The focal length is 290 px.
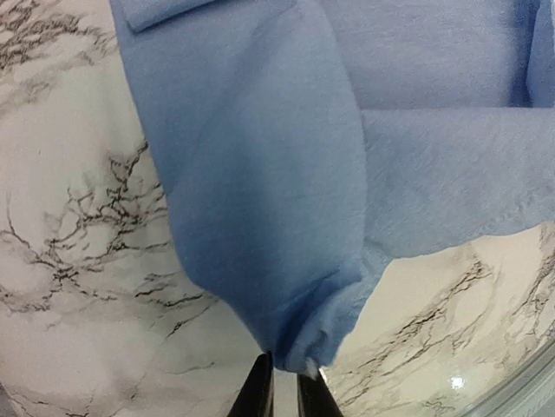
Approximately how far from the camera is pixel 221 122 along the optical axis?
10.6 centimetres

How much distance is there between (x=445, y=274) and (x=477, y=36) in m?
0.140

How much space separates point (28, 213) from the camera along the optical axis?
10.0 cm

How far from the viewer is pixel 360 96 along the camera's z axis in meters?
0.117

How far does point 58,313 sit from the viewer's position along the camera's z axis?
0.350 ft

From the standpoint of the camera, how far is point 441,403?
15.3cm

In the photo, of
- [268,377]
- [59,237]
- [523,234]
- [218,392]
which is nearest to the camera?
[268,377]

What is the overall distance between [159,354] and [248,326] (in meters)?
0.046

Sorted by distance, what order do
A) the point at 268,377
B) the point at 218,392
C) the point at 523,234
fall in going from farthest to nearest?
the point at 523,234 > the point at 218,392 > the point at 268,377

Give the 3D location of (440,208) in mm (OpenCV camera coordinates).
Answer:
(71, -2, 120)

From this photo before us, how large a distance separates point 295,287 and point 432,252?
0.075 m

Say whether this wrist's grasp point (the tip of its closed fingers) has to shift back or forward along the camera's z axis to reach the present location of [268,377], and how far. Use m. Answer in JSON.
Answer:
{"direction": "back", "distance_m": 0.017}

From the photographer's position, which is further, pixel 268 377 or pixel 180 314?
pixel 180 314

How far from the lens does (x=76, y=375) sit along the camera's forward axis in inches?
4.36

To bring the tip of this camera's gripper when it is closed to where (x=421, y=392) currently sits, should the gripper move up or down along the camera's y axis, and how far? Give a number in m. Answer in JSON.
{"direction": "down", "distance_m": 0.059}

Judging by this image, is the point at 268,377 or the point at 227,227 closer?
the point at 268,377

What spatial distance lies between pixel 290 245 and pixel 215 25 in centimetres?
9.6

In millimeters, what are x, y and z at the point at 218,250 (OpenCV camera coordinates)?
(-25, 14, 112)

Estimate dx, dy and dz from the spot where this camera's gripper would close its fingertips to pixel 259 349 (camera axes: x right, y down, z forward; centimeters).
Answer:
(-1.2, 0.9, 3.2)

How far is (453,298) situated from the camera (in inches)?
5.59

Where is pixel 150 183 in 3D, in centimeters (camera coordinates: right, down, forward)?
(-5.3, -1.2, 11.0)

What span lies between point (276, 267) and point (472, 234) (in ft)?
0.351

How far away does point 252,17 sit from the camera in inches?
4.09

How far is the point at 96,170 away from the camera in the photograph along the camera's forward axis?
105 millimetres

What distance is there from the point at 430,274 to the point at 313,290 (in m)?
0.070

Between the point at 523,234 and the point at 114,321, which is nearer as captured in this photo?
the point at 114,321

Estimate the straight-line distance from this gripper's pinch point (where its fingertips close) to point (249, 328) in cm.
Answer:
2.9
